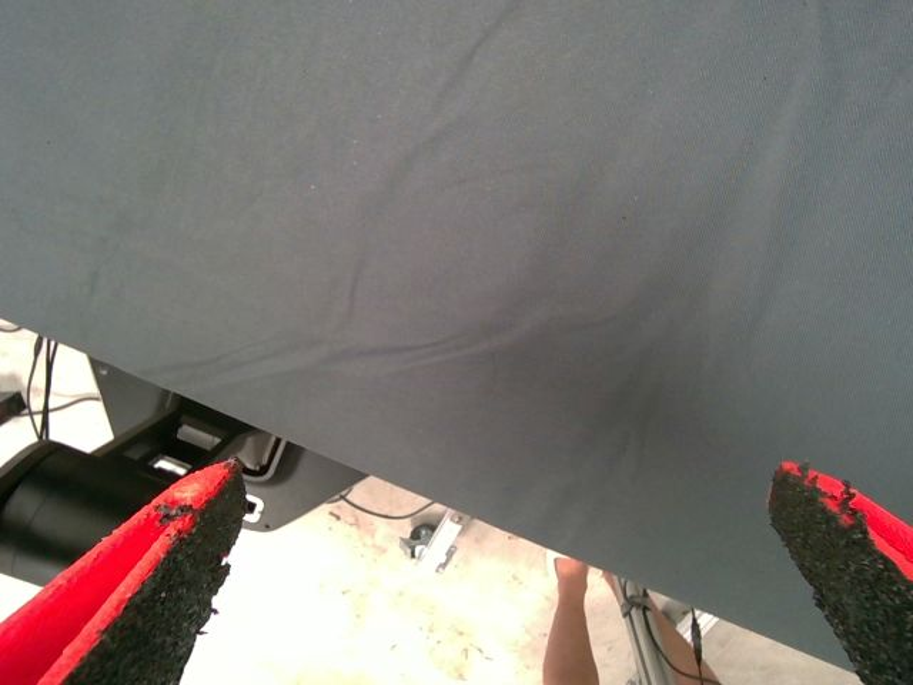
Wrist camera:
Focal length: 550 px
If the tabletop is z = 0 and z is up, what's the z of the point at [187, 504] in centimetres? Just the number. 18.1
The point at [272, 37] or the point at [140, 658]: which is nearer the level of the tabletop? point at [272, 37]
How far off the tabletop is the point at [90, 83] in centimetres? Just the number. 0.0
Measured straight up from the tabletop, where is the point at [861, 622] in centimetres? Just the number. 19.5
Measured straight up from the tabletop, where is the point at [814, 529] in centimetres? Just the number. 18.3
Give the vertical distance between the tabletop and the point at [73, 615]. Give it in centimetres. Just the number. 19.7
